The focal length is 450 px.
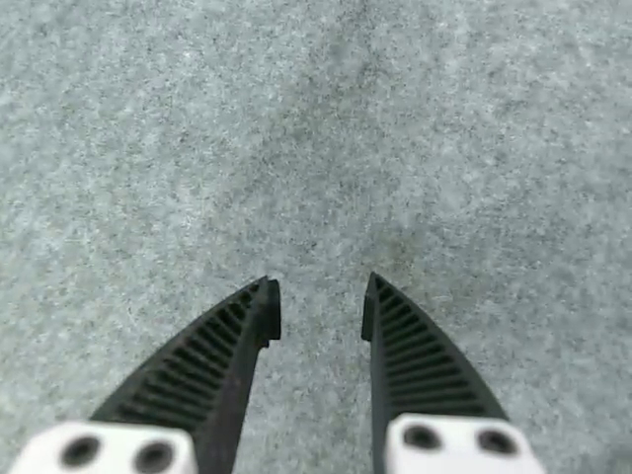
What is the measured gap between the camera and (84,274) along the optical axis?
171 mm

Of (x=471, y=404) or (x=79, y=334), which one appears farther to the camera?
(x=79, y=334)

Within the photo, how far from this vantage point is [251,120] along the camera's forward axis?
17.0 cm

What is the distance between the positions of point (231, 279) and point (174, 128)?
6.3 centimetres

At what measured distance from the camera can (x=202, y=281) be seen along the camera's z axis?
0.543 ft

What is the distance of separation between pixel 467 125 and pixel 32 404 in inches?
7.48

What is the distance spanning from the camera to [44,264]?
17.3 cm

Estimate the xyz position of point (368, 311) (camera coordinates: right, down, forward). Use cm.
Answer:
(1.6, 2.2, 12.0)

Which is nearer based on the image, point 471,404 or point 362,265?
point 471,404

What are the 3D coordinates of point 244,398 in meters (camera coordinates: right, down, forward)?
(-0.015, 0.039, 0.105)

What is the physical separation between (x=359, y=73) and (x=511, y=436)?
0.432ft

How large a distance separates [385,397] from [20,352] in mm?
149

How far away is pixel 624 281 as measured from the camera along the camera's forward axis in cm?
15.5

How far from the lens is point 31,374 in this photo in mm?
168

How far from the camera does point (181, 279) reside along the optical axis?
16.6 centimetres

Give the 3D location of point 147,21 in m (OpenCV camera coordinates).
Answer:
(-0.065, -0.083, 0.179)

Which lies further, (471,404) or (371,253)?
(371,253)

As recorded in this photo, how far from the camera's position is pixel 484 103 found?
164 mm

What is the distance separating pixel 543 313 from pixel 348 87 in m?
0.106

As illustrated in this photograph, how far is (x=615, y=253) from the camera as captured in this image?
156 millimetres

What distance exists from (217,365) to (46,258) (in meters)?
0.113
